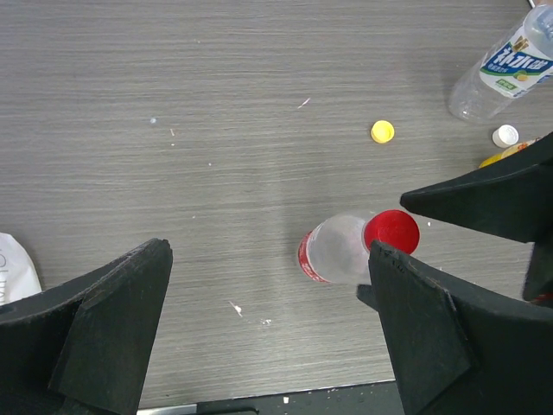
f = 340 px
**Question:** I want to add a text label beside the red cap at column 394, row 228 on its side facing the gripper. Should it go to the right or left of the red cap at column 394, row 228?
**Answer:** left

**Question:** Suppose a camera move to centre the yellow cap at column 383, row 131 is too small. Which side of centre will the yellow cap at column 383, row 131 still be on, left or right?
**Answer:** right

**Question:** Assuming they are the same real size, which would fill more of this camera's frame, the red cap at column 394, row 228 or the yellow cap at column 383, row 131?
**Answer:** the red cap

